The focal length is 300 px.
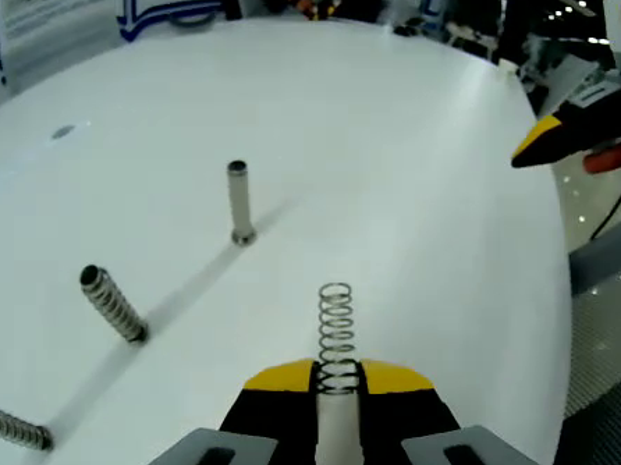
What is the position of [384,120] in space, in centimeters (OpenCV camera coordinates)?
(9.2, -14.1, 34.3)

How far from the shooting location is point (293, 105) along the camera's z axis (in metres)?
0.348

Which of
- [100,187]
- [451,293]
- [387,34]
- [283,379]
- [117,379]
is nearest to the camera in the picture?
[283,379]

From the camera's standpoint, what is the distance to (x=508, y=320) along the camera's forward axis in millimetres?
161

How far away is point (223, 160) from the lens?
252mm

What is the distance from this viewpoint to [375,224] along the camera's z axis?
0.213 m

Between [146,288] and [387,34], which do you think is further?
[387,34]

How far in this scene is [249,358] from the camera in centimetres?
13.9

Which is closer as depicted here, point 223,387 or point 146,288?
point 223,387

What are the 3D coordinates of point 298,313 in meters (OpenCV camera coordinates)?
(-0.007, 0.045, 0.160)

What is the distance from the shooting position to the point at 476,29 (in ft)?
12.443

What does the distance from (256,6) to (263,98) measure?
1.147m

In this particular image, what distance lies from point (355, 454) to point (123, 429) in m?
0.115

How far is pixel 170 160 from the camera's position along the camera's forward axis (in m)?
0.246

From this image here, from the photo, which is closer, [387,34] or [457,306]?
[457,306]

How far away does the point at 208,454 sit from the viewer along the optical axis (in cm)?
5.1

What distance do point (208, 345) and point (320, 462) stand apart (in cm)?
8.2

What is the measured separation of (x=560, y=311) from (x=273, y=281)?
0.220 metres

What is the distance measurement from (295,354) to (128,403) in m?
0.095

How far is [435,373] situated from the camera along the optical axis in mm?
138

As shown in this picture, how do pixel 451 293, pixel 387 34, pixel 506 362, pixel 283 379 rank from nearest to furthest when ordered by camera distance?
pixel 283 379 < pixel 506 362 < pixel 451 293 < pixel 387 34

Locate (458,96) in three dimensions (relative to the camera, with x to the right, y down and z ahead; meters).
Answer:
(0.291, -0.269, 0.487)

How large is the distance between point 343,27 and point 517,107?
823 millimetres
